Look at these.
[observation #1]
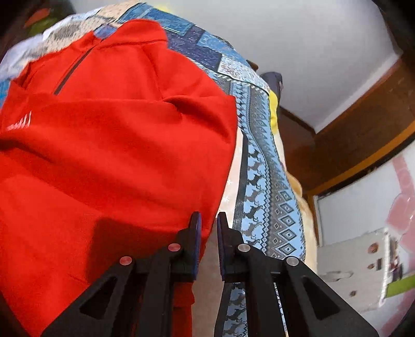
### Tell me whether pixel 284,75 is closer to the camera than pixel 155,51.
No

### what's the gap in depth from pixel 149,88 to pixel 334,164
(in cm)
Estimated 121.0 centimetres.

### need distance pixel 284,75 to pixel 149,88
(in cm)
I get 155.8 centimetres.

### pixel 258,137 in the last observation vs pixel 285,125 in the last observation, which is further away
I'd go with pixel 285,125 in the last observation.

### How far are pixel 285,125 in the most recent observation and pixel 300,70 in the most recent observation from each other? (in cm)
63.2 centimetres

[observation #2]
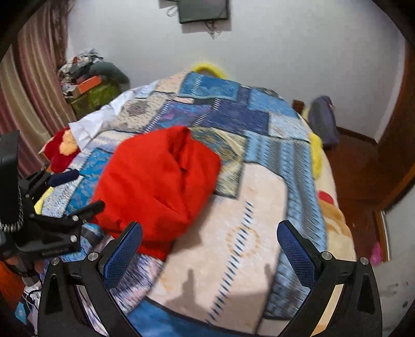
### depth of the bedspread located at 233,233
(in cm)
Looks like 25.3 centimetres.

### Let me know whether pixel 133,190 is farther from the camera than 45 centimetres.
No

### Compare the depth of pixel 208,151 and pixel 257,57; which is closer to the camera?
Pretty sure it's pixel 208,151.

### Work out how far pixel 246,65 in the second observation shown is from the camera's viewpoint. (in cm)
Roughly 112.2 centimetres.

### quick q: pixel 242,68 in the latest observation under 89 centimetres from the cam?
No

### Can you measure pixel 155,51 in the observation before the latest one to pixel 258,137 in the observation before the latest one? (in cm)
Roughly 19.6 centimetres in a straight line.

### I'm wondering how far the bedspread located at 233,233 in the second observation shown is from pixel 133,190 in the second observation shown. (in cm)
They're about 18.7 centimetres apart.

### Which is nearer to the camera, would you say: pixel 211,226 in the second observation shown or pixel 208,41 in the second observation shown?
Pixel 211,226 in the second observation shown, I think.

